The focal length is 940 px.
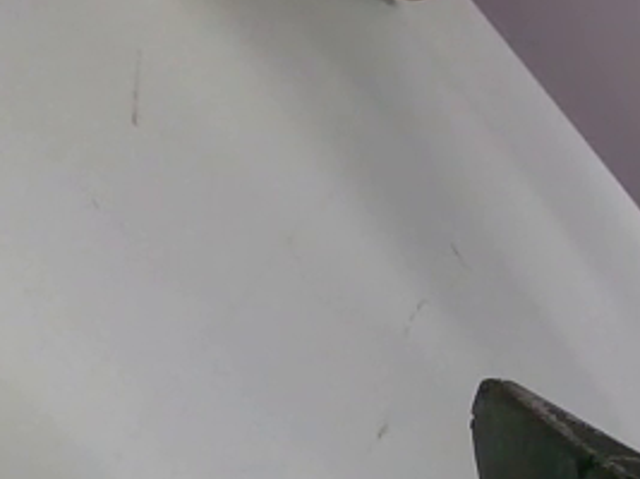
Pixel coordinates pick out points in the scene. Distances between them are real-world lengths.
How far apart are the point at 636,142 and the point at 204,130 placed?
0.35 meters

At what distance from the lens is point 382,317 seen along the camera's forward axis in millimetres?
352

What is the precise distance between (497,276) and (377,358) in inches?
3.86

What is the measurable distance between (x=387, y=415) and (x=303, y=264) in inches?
2.39

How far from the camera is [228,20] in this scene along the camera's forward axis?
1.216 ft

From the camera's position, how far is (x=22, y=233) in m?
0.26

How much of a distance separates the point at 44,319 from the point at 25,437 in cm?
3.5

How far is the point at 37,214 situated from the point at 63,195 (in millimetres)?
12

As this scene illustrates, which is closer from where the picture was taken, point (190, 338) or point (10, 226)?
point (10, 226)

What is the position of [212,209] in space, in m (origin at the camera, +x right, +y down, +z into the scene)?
(-0.037, -0.010, 0.318)

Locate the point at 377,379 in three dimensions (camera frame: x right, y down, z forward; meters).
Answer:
(0.020, 0.050, 0.335)

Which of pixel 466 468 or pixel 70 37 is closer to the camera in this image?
pixel 70 37

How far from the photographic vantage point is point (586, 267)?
1.556 feet

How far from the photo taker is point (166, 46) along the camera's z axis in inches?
13.37

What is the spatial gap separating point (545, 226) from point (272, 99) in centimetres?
16.6

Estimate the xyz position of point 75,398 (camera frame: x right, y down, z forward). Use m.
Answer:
(-0.067, 0.044, 0.249)

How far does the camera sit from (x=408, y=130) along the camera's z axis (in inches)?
16.59

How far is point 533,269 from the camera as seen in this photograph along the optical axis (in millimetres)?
440

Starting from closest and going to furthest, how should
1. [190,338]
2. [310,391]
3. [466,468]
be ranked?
[190,338] → [310,391] → [466,468]

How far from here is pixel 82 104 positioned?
11.82 inches

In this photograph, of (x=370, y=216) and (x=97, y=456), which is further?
(x=370, y=216)

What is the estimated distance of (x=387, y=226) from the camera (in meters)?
0.38

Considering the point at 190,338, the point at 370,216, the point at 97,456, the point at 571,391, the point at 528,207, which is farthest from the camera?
the point at 528,207
